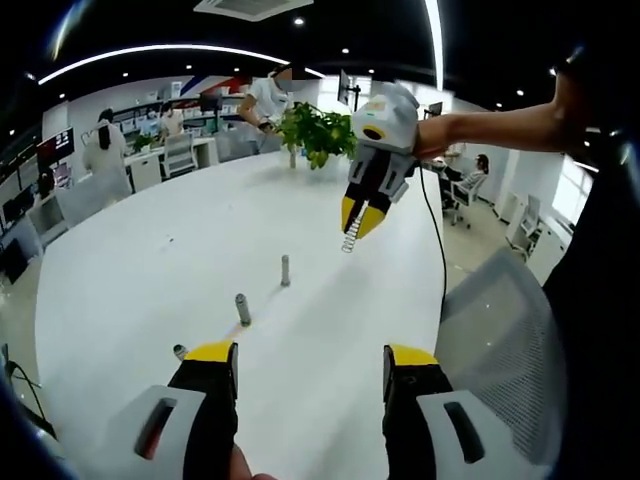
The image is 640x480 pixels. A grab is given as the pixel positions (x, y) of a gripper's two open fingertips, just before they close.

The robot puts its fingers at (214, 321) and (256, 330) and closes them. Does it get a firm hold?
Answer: No

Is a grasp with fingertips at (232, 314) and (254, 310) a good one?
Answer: Yes

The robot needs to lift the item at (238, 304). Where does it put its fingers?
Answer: [[224, 307], [264, 314]]

